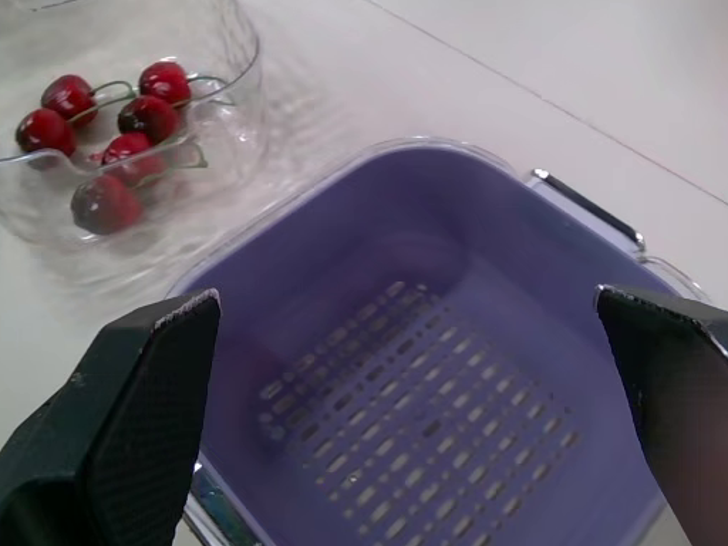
Q: From this vantage point, how far off is the spot at [164, 78] (millimeters)?
A: Around 325 millimeters.
Q: Tell me the distance between the camera and the colander near [432, 388]. Use millimeters.
A: Around 227 millimeters.
Q: Give me the range from the camera to the spot at [566, 545]. Use millimeters.
A: Around 187 millimeters.
Q: From where this photo was taken, how far away is the spot at [115, 272] (millimeters)?
A: Around 271 millimeters.
Q: What's the depth to the spot at [70, 122] (millimeters)?
A: Around 316 millimeters.
Q: is the spot at [566, 221] more distant from the lens than the spot at [455, 310]
Answer yes or no.
A: No.
Q: In this image, is the spot at [107, 384] over 200 millimeters away from the camera? Answer yes or no.
A: No.
